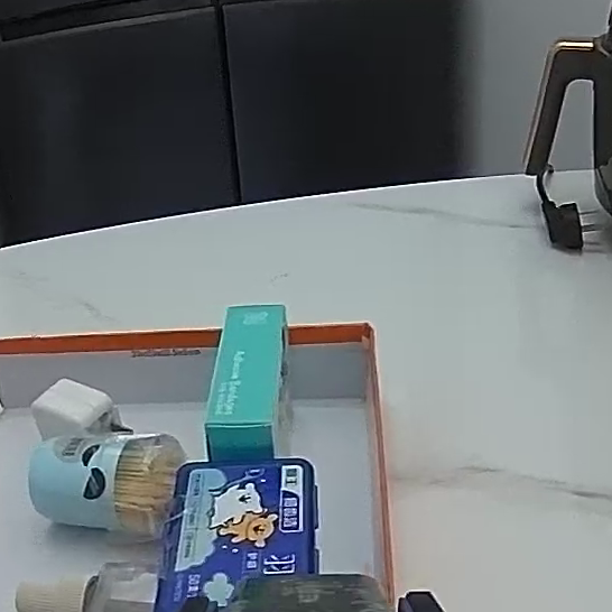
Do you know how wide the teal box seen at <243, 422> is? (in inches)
1.3 inches
